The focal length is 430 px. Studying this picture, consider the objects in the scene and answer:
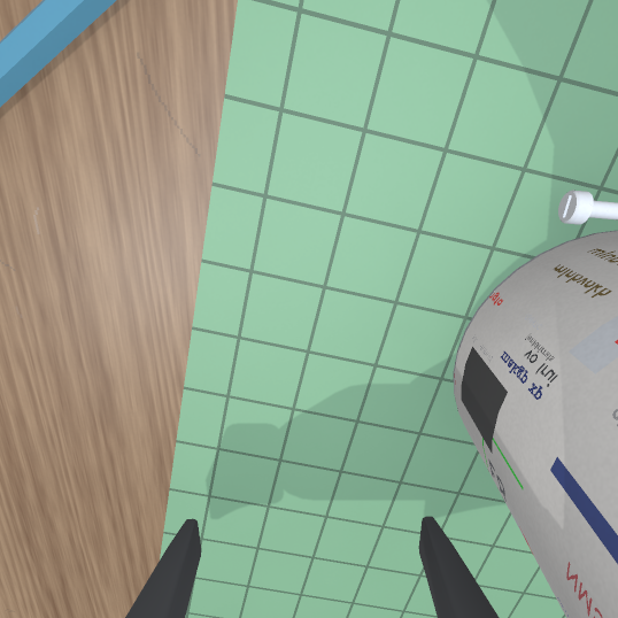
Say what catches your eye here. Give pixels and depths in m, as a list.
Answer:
- bolt (585, 207): 0.098 m

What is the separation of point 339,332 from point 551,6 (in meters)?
0.086

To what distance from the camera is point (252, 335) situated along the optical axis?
118 mm

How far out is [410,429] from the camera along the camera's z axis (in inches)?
5.11

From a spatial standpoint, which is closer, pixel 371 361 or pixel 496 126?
pixel 496 126

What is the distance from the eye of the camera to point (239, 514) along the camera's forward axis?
0.143 meters

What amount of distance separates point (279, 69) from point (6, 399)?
11.9 centimetres

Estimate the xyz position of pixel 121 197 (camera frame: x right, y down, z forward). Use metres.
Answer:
(-0.046, -0.027, 0.105)

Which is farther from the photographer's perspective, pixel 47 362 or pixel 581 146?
pixel 47 362

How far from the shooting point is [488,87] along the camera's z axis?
0.095m

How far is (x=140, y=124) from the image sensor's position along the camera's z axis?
0.099 metres

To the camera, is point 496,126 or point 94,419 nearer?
point 496,126

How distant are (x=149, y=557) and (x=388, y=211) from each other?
0.464ft

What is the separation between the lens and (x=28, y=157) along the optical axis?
102 millimetres

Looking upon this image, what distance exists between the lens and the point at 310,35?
92mm

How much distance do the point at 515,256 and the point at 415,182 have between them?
0.107 ft

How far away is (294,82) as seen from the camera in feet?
0.311

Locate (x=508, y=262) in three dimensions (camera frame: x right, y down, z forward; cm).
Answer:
(5.1, -1.2, 11.0)
